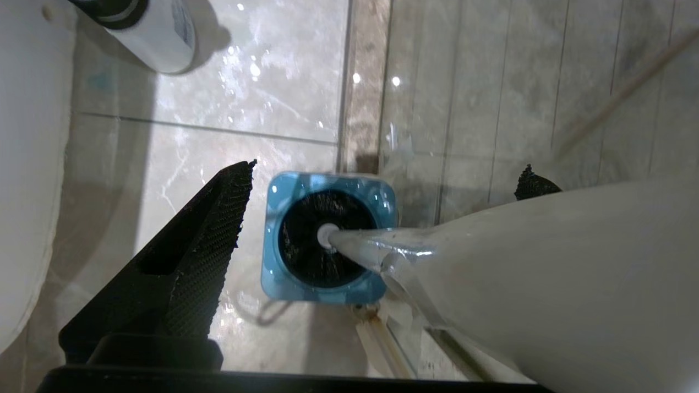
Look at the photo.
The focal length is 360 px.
The camera is separated from the spot at (410, 60) by 43.4 centimetres.
When the spot at (454, 99) and the spot at (318, 239) are compared by distance to the camera, the closer is the spot at (318, 239).
From the viewpoint of this photo, the spot at (267, 345) is 45.7 centimetres away.
